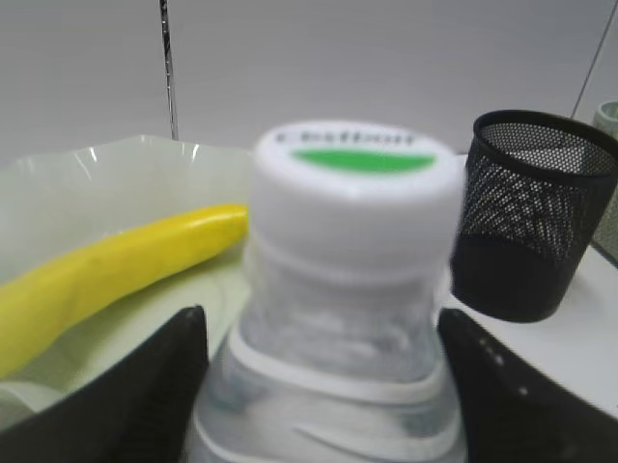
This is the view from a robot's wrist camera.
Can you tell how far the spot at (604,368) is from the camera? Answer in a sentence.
The camera is separated from the spot at (604,368) by 25.6 cm.
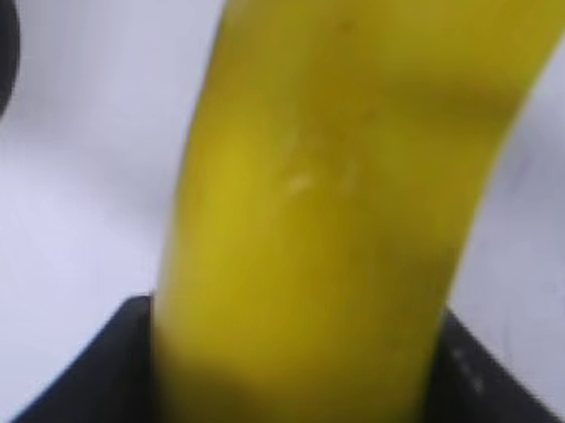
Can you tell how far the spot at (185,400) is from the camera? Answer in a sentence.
The camera is separated from the spot at (185,400) by 8.8 cm.
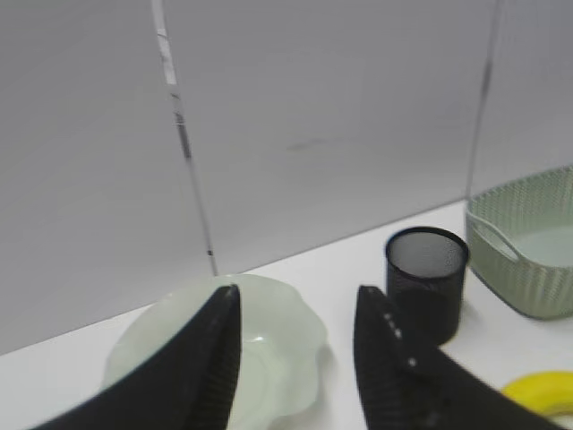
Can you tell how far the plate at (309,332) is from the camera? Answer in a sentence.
The camera is separated from the plate at (309,332) by 43.8 cm.
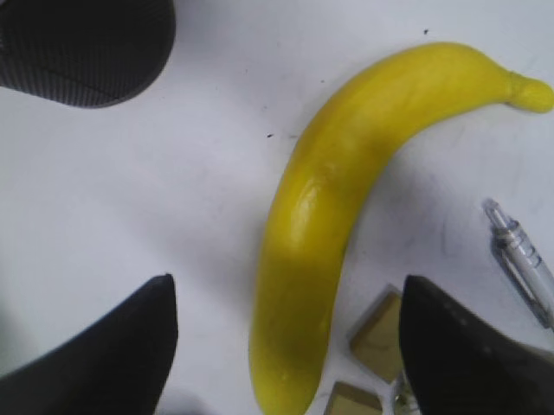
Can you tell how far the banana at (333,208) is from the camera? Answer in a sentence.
The camera is separated from the banana at (333,208) by 16.8 cm.
